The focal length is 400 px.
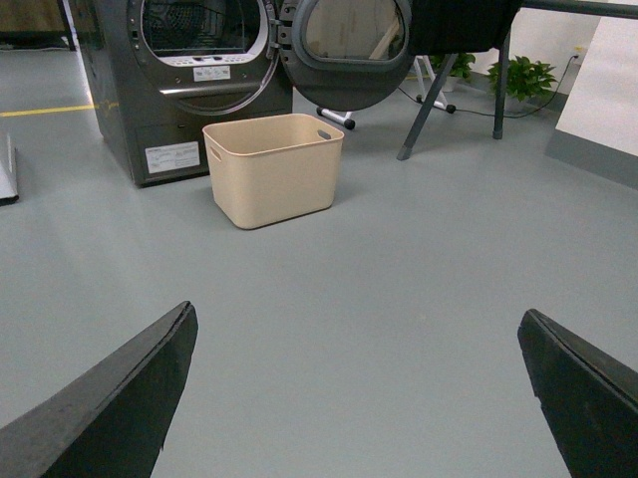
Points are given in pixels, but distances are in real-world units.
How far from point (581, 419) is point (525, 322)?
25 mm

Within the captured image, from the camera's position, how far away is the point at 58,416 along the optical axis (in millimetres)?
63

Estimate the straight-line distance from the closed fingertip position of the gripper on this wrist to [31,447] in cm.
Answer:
6.9

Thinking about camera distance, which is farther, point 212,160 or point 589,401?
point 212,160

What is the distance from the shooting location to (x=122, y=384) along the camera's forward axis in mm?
70

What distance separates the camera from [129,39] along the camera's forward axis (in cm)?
109.0

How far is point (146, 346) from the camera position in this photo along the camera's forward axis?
0.263 ft

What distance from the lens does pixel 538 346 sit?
9.2 centimetres

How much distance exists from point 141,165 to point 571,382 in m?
1.37

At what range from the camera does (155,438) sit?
8.3 cm

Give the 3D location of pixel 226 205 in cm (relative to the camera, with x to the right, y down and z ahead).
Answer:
(-27.8, -12.0, 121.1)

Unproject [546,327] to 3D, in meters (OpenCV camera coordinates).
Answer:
(0.053, 0.019, 0.091)

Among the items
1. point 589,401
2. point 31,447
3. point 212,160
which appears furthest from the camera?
point 212,160

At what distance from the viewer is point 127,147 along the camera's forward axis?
1.23m

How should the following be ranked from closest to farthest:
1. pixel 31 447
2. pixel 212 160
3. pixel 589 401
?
pixel 31 447 < pixel 589 401 < pixel 212 160

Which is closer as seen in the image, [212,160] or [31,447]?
[31,447]

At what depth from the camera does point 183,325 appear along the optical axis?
92 millimetres

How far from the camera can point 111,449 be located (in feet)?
0.22

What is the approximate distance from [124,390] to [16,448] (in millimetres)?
16

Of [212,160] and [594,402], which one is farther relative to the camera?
[212,160]

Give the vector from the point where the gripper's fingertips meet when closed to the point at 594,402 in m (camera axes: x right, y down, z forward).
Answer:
(0.044, 0.012, -0.025)

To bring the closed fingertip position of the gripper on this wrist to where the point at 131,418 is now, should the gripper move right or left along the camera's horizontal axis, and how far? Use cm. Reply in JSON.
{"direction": "left", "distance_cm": 4.5}

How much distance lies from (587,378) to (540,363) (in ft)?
0.04

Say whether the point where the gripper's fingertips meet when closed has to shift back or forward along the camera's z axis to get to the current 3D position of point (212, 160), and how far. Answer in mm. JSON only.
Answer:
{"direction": "forward", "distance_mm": 1097}

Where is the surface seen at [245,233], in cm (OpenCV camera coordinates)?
(-21.6, -3.5, 118.3)
